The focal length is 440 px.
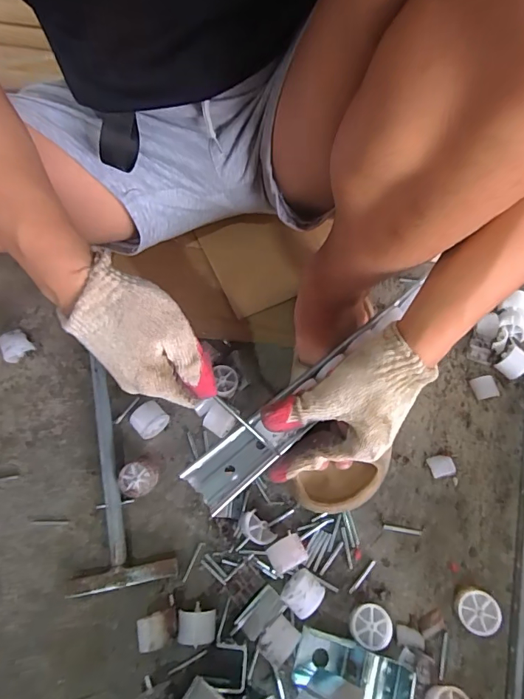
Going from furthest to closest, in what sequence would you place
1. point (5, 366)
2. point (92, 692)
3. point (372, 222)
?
point (5, 366)
point (92, 692)
point (372, 222)

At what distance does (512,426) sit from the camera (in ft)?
1.624

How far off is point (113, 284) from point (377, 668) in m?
0.380

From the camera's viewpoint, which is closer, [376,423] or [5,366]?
[376,423]

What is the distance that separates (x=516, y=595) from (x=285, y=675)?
228 millimetres

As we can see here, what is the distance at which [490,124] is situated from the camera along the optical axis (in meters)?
0.194

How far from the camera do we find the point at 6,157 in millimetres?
304

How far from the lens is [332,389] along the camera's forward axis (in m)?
0.344

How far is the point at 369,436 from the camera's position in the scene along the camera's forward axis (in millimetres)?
342

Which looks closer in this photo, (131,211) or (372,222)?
(372,222)

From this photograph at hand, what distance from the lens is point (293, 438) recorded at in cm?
36.8

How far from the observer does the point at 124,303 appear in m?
0.324

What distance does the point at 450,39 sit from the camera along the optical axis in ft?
0.579

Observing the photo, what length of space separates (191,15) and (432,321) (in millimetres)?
287

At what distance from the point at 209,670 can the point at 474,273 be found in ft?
1.329

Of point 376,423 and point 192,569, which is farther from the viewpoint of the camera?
point 192,569

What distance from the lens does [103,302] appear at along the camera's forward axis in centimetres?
32.0

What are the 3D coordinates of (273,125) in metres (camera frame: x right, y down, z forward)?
(0.009, -0.185, 0.364)

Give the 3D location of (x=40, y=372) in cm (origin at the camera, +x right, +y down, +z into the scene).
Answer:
(-26.1, 2.7, 51.8)

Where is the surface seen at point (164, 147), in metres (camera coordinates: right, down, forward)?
(-0.094, -0.195, 0.426)

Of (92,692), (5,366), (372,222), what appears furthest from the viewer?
(5,366)

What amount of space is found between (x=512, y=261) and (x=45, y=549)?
18.88 inches

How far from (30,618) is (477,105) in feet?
1.728
